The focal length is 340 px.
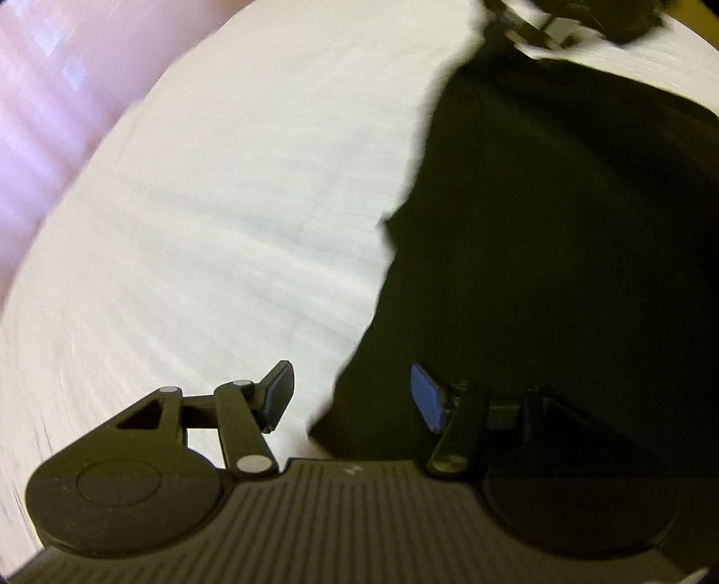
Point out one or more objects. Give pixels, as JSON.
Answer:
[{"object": "dark garment", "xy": [561, 269]}, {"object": "white ribbed bedspread", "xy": [225, 224]}]

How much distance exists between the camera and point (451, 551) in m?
0.041

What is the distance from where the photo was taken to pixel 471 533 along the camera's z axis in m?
0.044

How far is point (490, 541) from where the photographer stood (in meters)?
0.041

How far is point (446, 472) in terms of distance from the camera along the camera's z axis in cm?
6.0
